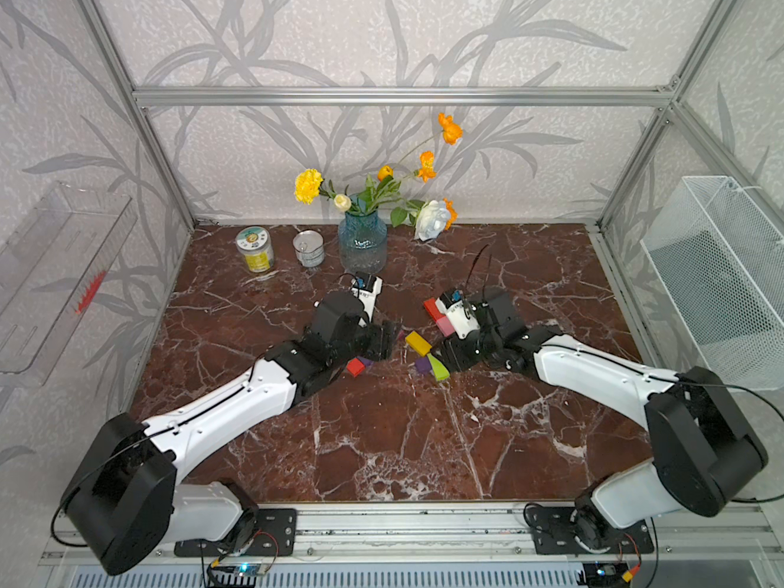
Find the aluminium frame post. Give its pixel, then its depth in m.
(163, 165), 1.080 m
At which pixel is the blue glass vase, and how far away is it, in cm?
(363, 238), 103.8 cm
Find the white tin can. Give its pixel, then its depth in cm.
(308, 244), 110.7 cm
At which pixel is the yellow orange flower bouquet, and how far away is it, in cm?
(431, 218), 85.1 cm
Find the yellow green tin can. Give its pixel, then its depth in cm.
(256, 244), 107.0 cm
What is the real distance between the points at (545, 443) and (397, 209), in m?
0.56
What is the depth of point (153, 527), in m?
0.43
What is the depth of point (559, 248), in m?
1.18
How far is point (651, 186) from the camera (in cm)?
108.2
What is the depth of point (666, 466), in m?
0.47
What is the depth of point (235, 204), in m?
1.23
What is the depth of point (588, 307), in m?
1.06
